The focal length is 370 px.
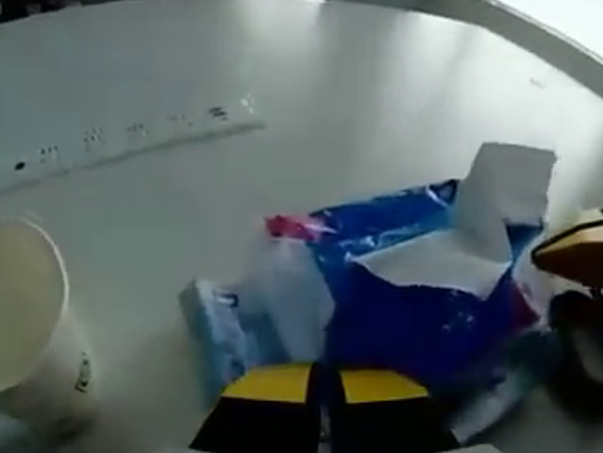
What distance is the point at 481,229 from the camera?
13.0 cm

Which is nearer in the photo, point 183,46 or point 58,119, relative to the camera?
point 58,119

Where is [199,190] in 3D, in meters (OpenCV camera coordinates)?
(-0.078, -0.026, 0.274)

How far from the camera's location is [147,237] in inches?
9.37

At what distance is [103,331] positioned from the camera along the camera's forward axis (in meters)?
0.188

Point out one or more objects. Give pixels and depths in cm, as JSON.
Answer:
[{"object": "white bench", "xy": [325, 93], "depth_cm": 40.5}, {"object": "blue tissue pack", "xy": [403, 295], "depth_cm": 11.4}, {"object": "white tissue", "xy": [490, 208], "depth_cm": 13.1}]

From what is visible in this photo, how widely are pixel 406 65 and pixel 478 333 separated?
49.7 cm

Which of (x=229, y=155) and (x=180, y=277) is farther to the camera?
(x=229, y=155)

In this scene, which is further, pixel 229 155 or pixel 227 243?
pixel 229 155

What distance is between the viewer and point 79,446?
141mm

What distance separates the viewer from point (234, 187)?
28.1cm

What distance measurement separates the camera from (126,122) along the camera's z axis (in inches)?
12.72

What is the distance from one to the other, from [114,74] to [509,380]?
19.49 inches

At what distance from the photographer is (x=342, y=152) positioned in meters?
0.329

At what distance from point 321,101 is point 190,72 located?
16.6cm

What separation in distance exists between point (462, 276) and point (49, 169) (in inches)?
12.67

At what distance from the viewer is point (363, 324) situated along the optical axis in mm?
114

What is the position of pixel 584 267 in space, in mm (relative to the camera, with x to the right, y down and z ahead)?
(139, 25, 143)
